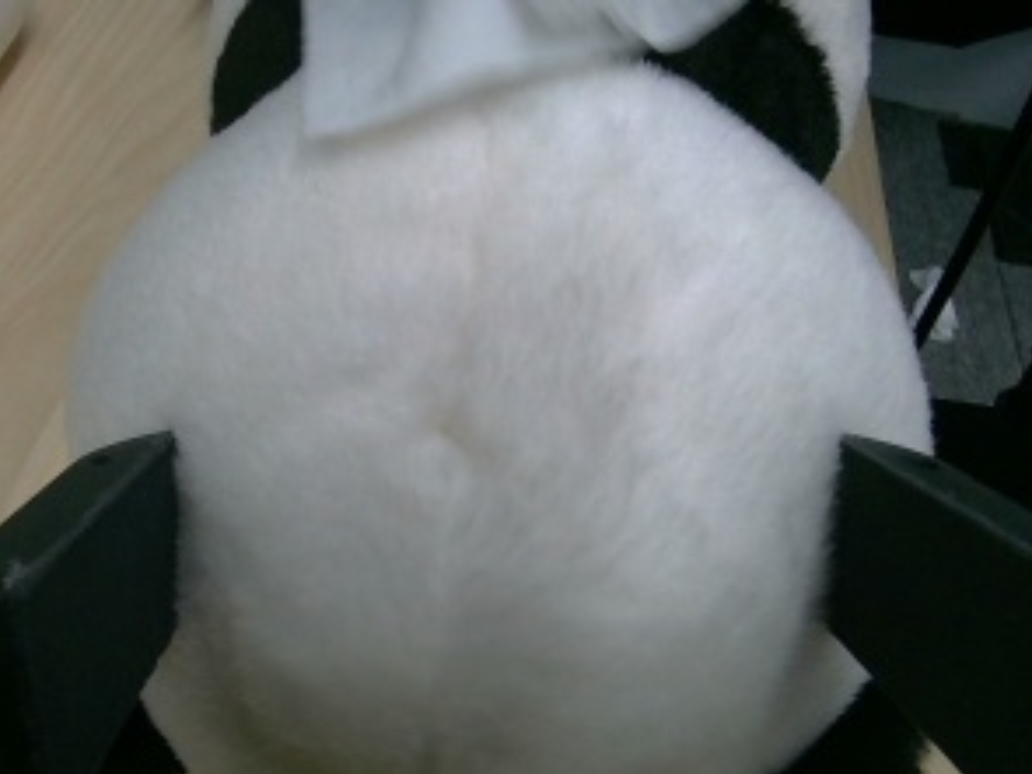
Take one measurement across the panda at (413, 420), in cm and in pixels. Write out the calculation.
Real span ~ 10.8 cm
Endpoints: (71, 420), (925, 420)
Apparent span = 925 - 71 = 854 px
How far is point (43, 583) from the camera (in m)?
0.06
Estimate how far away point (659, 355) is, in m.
0.08
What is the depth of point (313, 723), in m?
0.09
